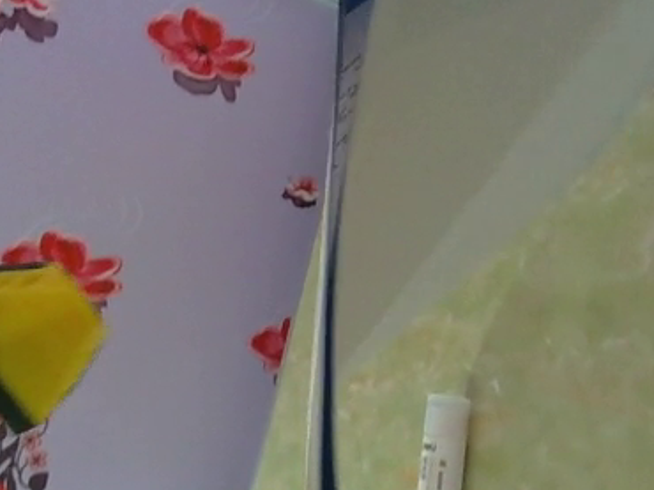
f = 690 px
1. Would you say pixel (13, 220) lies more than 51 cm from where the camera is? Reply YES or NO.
YES
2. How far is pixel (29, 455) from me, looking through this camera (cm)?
It's about 67.5 cm away.
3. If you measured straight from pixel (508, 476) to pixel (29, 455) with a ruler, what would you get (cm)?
About 50.5 cm.
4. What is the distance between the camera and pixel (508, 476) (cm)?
It's 38.2 cm away.
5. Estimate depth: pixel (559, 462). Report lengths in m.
0.353 m or so.
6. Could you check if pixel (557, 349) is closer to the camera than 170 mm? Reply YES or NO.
NO
